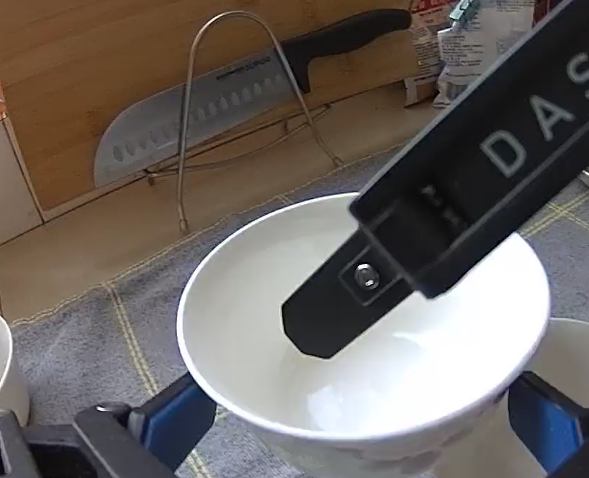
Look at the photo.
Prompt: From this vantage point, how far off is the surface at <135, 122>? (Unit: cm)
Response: The distance from the camera to the surface at <135, 122> is 37.6 cm.

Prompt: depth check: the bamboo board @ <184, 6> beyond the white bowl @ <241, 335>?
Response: yes

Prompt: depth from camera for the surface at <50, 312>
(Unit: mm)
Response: The surface at <50, 312> is at a depth of 355 mm.

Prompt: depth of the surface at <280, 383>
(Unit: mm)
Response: The depth of the surface at <280, 383> is 163 mm.

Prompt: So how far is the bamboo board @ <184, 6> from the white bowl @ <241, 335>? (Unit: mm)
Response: The direct distance between the bamboo board @ <184, 6> and the white bowl @ <241, 335> works out to 315 mm.

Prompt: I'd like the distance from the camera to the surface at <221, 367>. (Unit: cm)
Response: The surface at <221, 367> sits 14.8 cm from the camera.

